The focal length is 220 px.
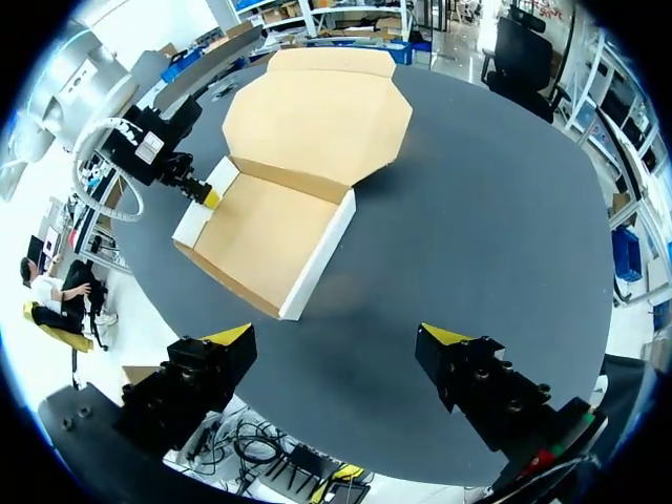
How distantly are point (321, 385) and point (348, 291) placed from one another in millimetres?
101

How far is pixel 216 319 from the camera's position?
232mm

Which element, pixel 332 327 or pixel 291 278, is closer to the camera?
pixel 332 327

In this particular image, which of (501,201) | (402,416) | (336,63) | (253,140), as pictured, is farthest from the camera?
(253,140)

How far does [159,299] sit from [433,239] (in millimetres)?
397

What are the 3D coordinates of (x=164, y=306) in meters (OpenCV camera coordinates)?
(-0.265, 0.081, 0.253)

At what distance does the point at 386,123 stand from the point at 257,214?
192mm

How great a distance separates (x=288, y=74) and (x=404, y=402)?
42.3cm

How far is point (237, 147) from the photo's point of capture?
0.895 ft

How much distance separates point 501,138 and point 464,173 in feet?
0.46

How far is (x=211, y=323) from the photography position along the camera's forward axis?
0.758 feet

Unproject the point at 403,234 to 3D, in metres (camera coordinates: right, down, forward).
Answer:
(0.070, -0.019, 0.230)

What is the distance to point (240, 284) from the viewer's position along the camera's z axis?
0.24 meters

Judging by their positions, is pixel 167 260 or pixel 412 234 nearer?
pixel 412 234

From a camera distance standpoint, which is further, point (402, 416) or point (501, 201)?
point (501, 201)

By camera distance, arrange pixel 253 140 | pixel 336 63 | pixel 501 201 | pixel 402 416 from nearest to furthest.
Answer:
pixel 402 416 → pixel 336 63 → pixel 501 201 → pixel 253 140

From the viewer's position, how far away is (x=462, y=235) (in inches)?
8.60

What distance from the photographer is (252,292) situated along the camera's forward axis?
0.23 metres

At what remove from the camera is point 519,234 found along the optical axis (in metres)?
0.20

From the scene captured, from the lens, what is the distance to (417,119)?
0.958 feet

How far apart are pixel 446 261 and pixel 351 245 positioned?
104mm

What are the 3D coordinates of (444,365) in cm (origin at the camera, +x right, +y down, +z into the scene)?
(4.6, 4.9, 7.9)

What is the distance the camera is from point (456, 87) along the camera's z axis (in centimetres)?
31.9
